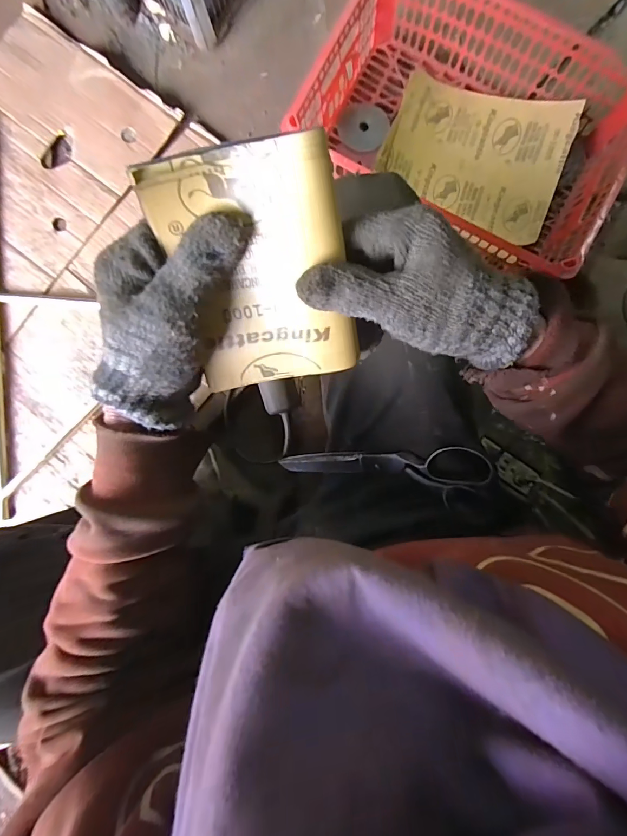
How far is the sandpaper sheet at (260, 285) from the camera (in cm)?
25.5
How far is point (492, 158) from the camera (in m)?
0.634
